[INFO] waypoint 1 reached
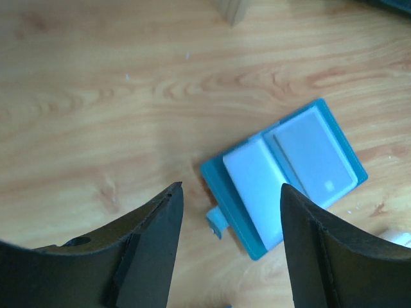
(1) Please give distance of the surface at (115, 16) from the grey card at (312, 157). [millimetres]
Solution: 246 millimeters.
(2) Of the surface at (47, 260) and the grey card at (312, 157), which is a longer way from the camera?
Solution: The grey card at (312, 157).
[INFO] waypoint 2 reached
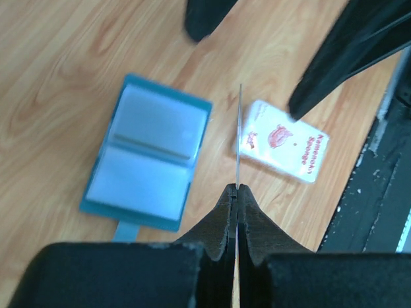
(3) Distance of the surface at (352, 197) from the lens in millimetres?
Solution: 382 millimeters.
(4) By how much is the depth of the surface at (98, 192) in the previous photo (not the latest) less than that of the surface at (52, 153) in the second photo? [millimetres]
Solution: 48 millimeters.
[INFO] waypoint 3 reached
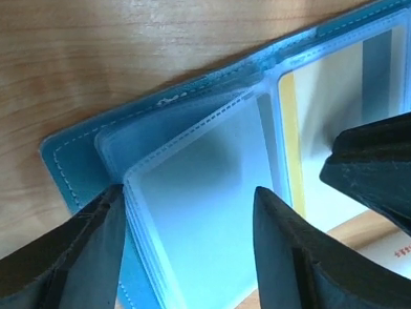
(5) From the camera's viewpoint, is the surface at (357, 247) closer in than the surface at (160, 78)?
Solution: No.
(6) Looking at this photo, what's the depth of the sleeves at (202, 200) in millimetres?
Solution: 165 millimeters.
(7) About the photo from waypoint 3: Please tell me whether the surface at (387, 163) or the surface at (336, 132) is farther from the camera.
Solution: The surface at (336, 132).
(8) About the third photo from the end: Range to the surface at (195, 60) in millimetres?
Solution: 291 millimeters.
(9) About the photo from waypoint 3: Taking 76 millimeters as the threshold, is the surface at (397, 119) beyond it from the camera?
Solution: Yes.
